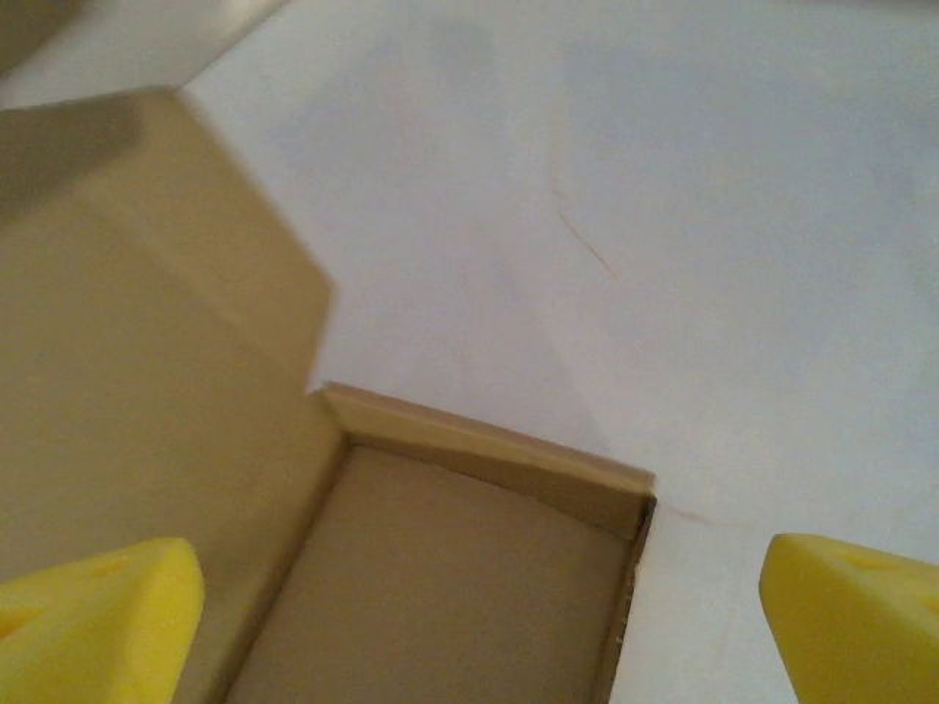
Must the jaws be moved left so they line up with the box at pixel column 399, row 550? yep
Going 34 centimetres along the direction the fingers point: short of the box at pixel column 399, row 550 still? nope
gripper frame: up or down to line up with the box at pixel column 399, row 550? down
